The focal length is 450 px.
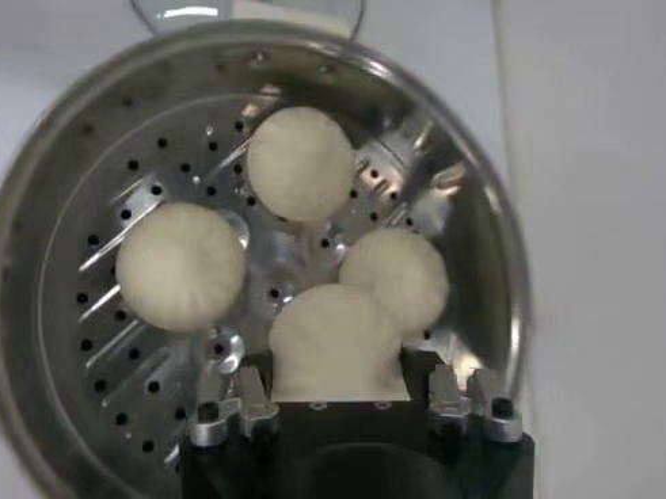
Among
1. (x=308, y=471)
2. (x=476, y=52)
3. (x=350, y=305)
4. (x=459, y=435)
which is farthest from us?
(x=476, y=52)

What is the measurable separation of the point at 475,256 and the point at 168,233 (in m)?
0.19

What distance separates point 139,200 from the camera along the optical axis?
0.933 ft

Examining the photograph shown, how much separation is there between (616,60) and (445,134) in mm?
375

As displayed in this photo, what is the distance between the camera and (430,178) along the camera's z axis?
1.038ft

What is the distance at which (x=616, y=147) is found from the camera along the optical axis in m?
0.53

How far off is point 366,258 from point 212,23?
163 millimetres

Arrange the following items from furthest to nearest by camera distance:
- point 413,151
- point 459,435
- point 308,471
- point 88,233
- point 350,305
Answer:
1. point 413,151
2. point 88,233
3. point 350,305
4. point 459,435
5. point 308,471

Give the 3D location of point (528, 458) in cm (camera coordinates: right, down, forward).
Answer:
(6.3, 6.8, 14.5)

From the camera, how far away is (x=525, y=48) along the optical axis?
583 mm

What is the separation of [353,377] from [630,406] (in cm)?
50.8

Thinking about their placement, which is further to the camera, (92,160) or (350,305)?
(92,160)

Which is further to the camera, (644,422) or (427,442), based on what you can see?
(644,422)

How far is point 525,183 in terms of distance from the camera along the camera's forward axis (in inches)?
22.48

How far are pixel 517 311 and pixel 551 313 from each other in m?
0.33

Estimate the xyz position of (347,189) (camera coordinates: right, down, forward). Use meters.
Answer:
(0.010, -0.040, 0.300)

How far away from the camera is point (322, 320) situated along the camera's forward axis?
22.6 centimetres

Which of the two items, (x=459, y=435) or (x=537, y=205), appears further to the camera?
(x=537, y=205)

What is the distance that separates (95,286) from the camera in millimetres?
266

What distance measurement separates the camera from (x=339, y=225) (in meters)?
0.32

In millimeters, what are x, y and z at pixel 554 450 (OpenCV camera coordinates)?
(251, 229, 508)

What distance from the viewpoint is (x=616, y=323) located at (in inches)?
22.42

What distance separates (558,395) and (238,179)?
452mm
